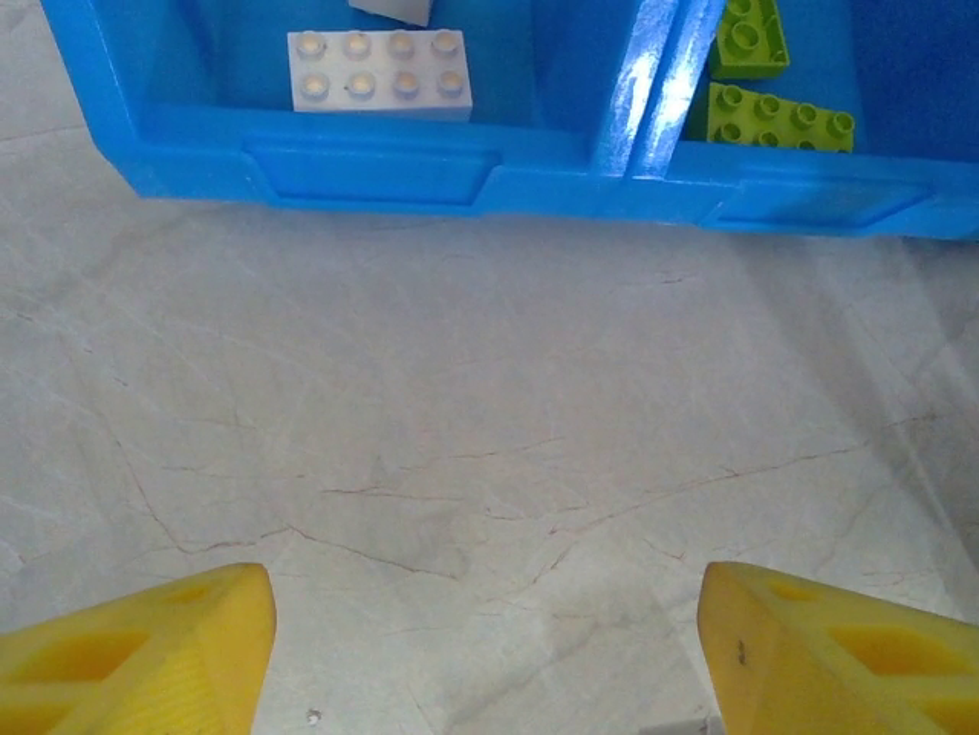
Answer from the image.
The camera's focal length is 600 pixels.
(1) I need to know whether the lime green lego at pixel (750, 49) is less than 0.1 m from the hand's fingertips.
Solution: Nope
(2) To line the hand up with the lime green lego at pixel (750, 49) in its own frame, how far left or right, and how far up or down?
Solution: 0.113 m right and 0.083 m up
